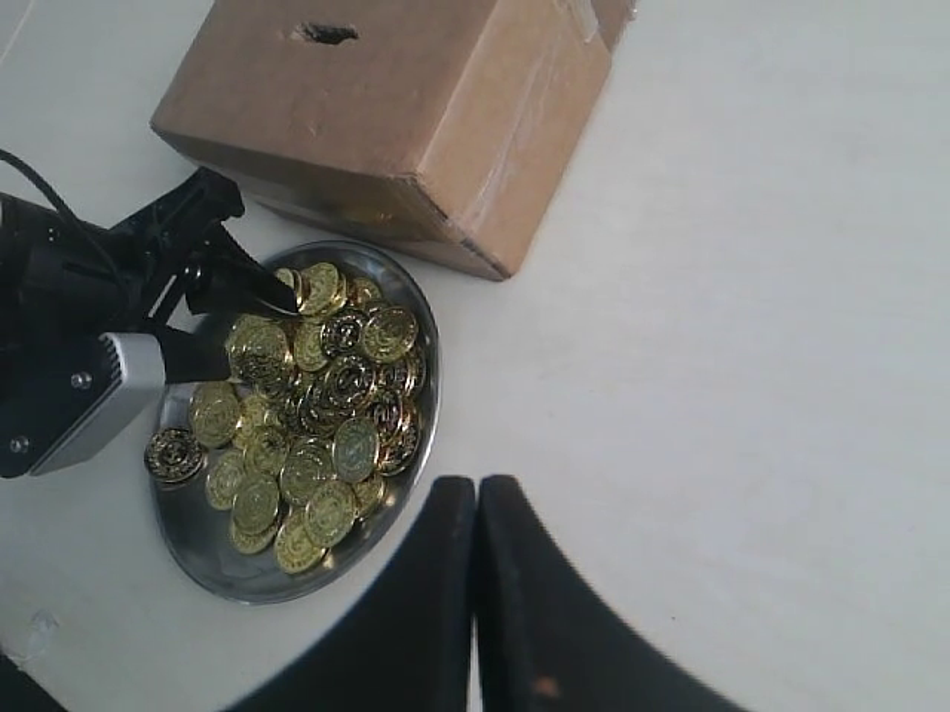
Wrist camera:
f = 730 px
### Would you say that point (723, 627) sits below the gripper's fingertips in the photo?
Yes.

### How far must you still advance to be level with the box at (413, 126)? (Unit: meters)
Around 0.209 meters to go.

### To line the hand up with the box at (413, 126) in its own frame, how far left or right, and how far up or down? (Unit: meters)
Move the gripper 0.022 meters to the left and 0.044 meters up.

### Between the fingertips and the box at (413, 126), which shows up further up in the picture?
The box at (413, 126) is further up in the picture.

